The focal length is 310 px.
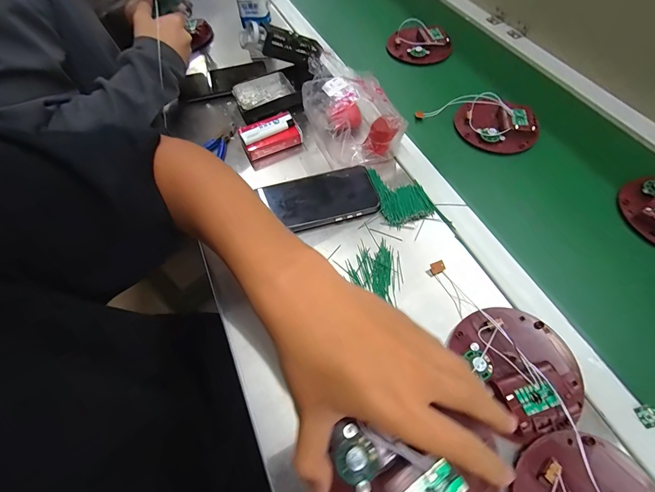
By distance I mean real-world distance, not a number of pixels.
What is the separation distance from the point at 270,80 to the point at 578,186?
55.0cm

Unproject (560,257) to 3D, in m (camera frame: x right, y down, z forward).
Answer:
(0.385, 0.018, 0.518)

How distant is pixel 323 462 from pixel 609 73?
149.6cm

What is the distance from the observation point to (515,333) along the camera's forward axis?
325mm

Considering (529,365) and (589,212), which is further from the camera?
(589,212)

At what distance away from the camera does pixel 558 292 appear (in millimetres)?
506

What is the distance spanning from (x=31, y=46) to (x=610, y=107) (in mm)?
834

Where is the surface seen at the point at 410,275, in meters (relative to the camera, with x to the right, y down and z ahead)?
(0.099, 0.035, 0.373)

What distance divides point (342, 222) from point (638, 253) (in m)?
0.446

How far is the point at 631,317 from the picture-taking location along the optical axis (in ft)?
1.454

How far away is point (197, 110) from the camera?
1.839 feet

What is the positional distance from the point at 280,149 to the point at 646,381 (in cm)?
57.8

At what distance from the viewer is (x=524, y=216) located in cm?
54.7

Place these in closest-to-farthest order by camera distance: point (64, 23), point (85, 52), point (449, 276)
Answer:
point (449, 276), point (64, 23), point (85, 52)

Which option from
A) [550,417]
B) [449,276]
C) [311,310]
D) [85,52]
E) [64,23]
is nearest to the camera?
[311,310]

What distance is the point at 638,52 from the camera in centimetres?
100.5

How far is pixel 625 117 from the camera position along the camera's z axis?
0.494 metres

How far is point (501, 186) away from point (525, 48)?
283 mm

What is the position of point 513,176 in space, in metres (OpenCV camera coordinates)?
(0.324, -0.122, 0.547)

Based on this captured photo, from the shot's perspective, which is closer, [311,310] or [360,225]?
[311,310]

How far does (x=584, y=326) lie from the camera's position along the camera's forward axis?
0.471 m

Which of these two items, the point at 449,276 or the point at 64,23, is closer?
the point at 449,276

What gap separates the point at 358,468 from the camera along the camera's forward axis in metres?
0.212
